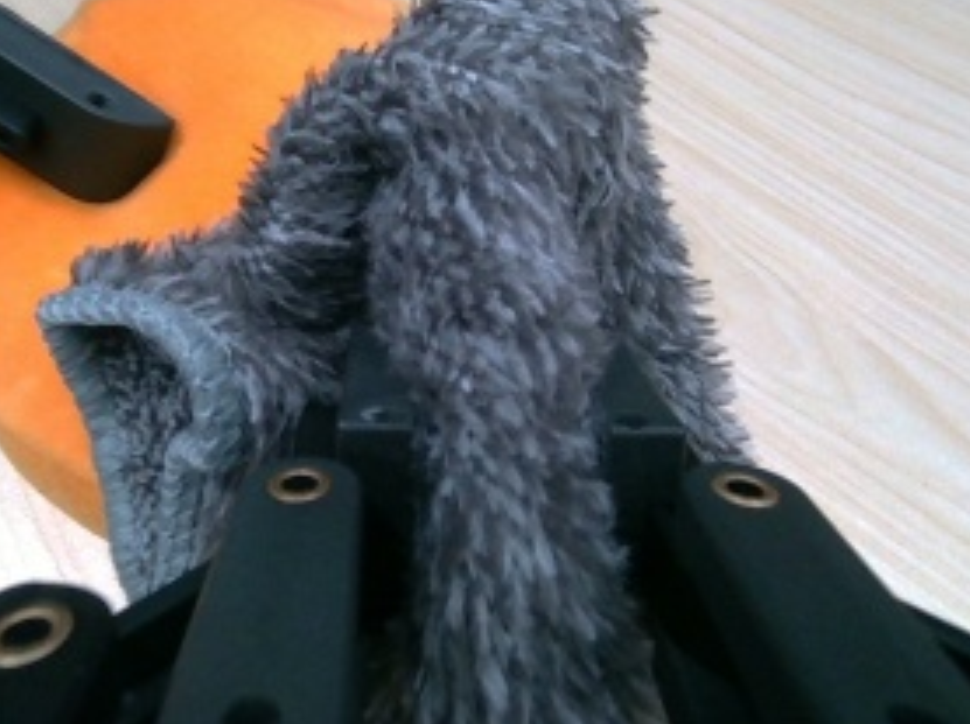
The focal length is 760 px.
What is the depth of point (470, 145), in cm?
8.0
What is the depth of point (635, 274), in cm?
9.6
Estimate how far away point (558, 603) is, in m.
0.07
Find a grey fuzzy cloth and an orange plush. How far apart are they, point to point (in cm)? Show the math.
Grey fuzzy cloth: pixel (449, 215), depth ≈ 7.8 cm
Orange plush: pixel (274, 36), depth ≈ 15.5 cm
Difference across the image ≈ 5.5 cm
Depth difference = 15.5 - 7.8 = 7.7 cm
Distance = sqrt(difference across the image^2 + depth difference^2) = sqrt(5.5^2 + 7.7^2) = 9.5 cm
